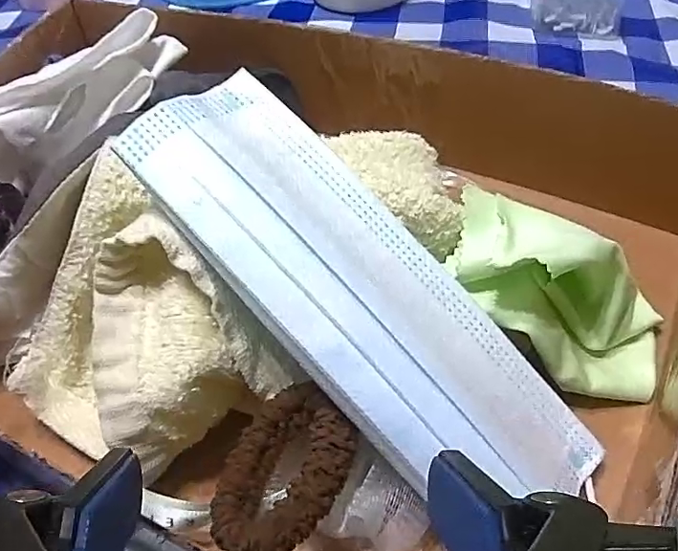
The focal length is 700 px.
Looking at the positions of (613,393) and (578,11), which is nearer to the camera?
(613,393)

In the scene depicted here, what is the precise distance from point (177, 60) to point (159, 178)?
174 mm

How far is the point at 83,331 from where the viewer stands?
24.3 cm

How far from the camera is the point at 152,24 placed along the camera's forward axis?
31.0 centimetres

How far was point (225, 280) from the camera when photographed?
0.690 feet

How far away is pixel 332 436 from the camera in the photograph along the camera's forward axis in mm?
204

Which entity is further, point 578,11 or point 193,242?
point 578,11

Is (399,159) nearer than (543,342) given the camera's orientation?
No

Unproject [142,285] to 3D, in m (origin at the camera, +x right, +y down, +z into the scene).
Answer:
(-0.062, 0.003, 0.224)

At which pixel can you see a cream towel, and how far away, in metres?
(152, 339), 0.213 metres

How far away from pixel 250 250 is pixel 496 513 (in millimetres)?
118

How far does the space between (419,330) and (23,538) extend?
14.1 centimetres

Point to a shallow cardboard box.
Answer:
(478, 90)

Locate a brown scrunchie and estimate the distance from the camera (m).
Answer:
[276,473], 0.210 m

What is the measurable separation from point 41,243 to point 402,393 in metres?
0.152

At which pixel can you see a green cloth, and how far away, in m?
[556, 290], 0.233 m

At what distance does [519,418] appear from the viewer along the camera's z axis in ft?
0.688

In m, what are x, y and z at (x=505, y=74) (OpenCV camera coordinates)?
(0.068, -0.081, 0.278)

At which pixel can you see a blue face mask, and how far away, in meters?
(343, 282), 0.201 meters

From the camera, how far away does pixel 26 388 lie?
0.242 meters

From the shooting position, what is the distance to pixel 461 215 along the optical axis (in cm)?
24.2

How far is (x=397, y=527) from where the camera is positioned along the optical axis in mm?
206
